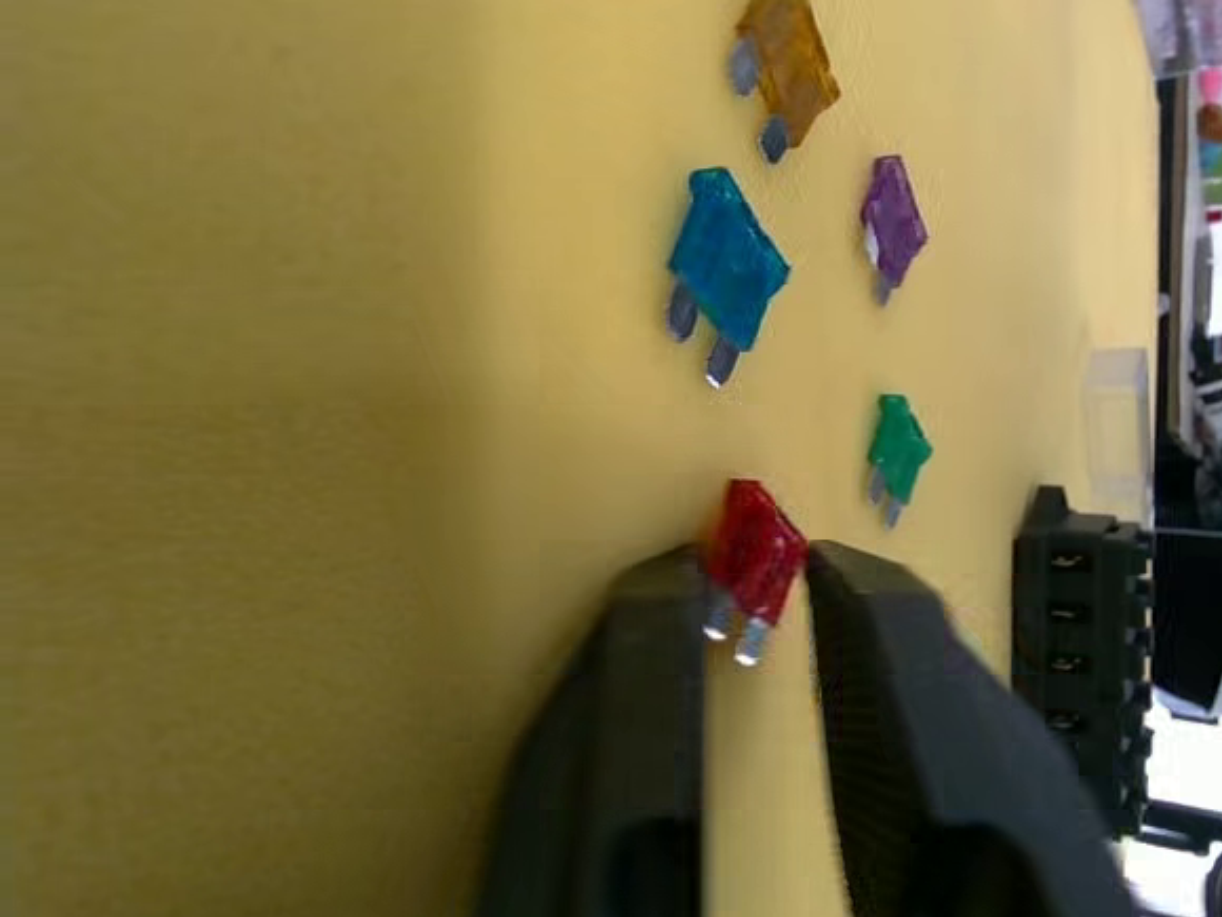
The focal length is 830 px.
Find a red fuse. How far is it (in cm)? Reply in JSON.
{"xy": [755, 557], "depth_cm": 10.1}
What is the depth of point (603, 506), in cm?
8.2
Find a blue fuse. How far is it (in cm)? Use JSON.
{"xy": [727, 264], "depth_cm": 9.8}
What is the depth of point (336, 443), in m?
0.06
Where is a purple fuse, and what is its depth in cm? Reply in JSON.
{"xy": [892, 220], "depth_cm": 13.9}
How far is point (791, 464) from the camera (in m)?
0.12
